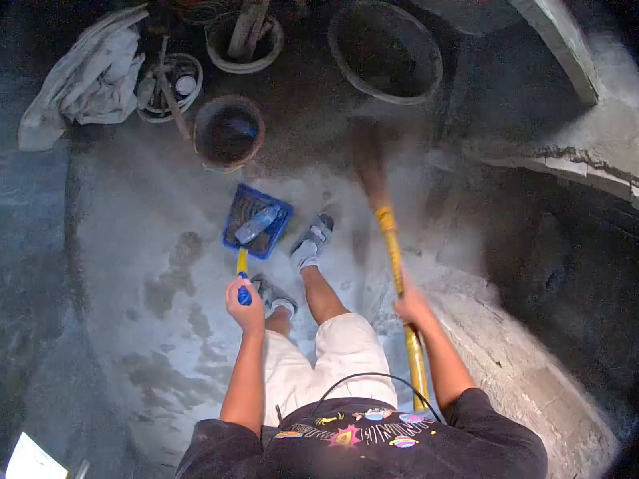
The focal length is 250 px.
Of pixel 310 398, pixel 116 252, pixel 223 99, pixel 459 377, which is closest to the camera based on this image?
pixel 459 377

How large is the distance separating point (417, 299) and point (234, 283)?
44.0 centimetres

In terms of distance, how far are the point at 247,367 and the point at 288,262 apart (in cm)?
73.3

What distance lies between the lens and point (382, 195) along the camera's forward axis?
115.9cm

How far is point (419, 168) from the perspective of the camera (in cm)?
109.9

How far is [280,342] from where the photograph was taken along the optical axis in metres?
0.699

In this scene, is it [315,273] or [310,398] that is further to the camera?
[315,273]

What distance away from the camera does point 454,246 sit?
4.150ft

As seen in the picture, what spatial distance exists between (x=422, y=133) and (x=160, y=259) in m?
1.436

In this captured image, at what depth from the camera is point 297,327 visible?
4.405ft

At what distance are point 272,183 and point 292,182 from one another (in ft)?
0.288

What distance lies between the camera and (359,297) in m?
1.312

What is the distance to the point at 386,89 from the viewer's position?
0.966m

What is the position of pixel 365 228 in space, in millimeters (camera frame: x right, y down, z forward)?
(227, -54, 1191)

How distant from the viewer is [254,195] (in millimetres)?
1052

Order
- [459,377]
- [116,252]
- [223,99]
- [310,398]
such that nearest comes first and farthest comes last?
[459,377]
[310,398]
[223,99]
[116,252]

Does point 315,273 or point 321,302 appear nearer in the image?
point 321,302

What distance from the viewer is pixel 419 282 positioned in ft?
4.212

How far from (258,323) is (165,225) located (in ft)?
2.649

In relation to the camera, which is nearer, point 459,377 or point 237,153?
point 459,377

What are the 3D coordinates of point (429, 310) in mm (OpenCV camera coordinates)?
(258, 163, 518)

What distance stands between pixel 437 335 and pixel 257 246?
0.852 m

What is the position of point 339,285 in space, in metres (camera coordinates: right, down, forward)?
(0.106, 0.247, 1.298)
